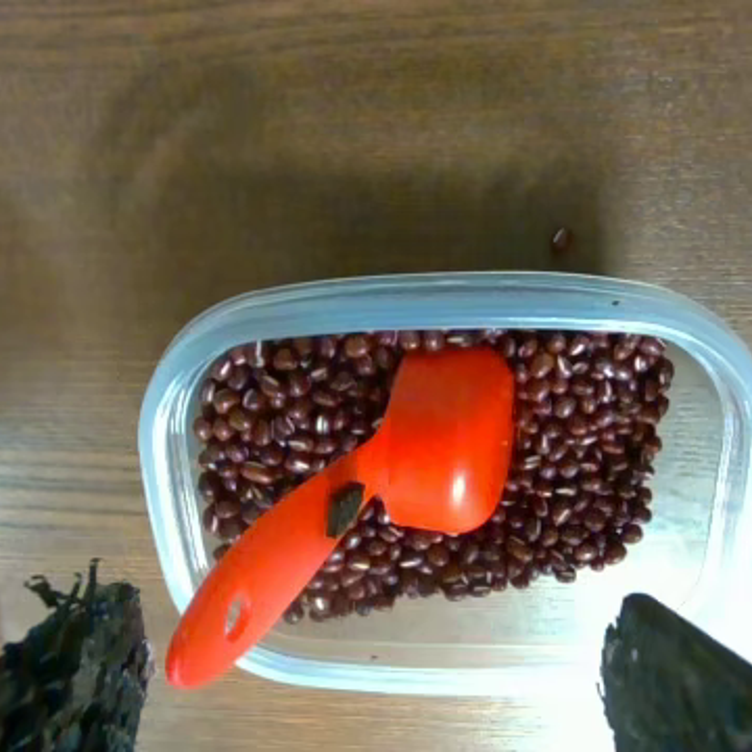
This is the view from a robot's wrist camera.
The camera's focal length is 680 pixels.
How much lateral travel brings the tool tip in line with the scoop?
Right 1.1 cm.
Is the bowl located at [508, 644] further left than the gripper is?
No.
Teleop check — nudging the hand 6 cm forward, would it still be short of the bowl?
Yes.
